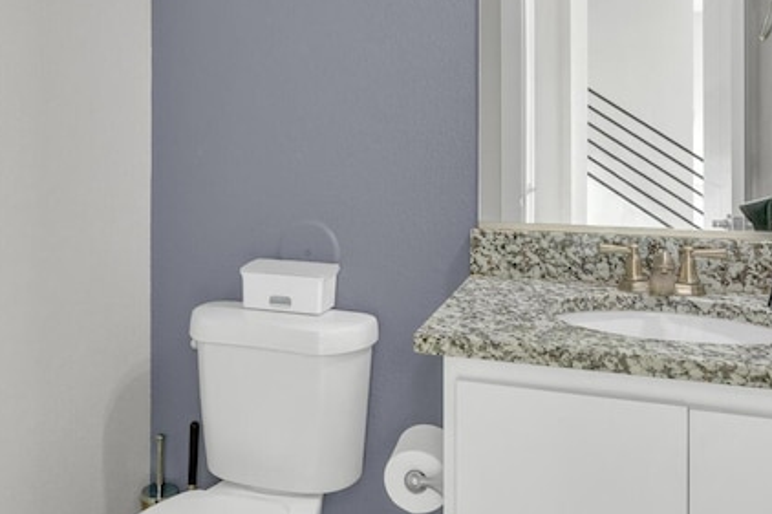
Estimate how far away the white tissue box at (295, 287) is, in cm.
191.8
